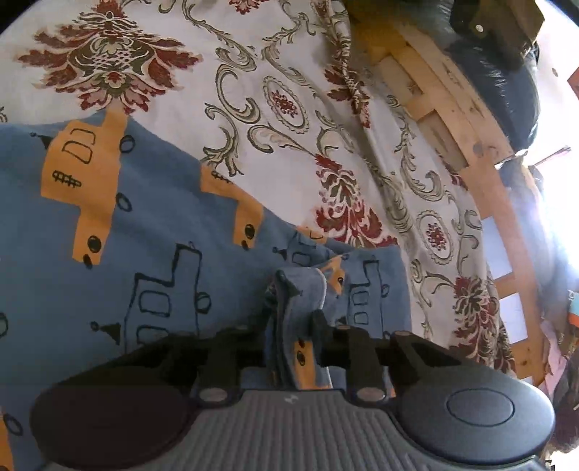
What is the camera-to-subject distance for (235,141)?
196mm

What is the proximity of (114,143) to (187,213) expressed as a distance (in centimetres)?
5.8

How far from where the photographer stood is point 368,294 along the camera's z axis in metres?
0.203

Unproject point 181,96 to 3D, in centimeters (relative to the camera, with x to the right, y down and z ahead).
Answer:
(-8.7, -12.0, 17.2)

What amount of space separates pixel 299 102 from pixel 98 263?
289 mm

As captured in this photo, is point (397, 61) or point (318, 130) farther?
point (397, 61)

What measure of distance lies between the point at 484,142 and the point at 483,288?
13.69 inches

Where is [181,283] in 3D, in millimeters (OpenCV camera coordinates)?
(-54, 15, 123)

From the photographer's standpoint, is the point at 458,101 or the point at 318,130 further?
the point at 458,101

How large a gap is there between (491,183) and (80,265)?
643mm

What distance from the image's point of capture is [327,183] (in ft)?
0.802

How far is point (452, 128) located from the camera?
462 millimetres

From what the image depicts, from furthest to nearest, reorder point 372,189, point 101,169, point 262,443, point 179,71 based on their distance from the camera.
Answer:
point 372,189 → point 179,71 → point 101,169 → point 262,443

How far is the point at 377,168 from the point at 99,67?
359mm

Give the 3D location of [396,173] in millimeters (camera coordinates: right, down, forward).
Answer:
(155, -116, 367)

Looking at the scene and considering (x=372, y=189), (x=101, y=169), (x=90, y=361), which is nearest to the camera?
(x=90, y=361)

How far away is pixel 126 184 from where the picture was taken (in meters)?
0.112

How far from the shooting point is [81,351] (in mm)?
76

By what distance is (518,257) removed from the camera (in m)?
0.436

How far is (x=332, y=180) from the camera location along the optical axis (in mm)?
250

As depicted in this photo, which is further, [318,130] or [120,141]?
[318,130]

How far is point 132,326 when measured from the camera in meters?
0.097

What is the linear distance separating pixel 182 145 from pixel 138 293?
105mm
